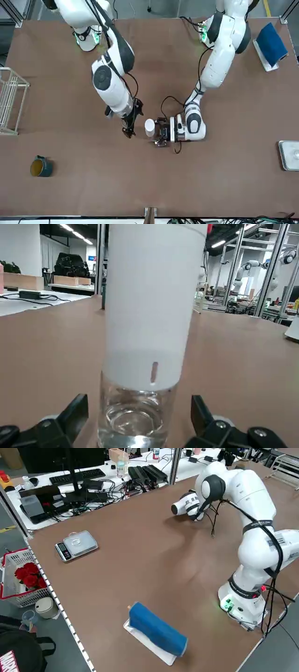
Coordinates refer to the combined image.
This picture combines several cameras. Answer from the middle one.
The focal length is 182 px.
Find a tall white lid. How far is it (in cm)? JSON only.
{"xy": [152, 294], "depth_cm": 10.2}
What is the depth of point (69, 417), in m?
0.111
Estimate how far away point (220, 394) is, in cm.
25.4
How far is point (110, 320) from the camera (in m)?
0.115
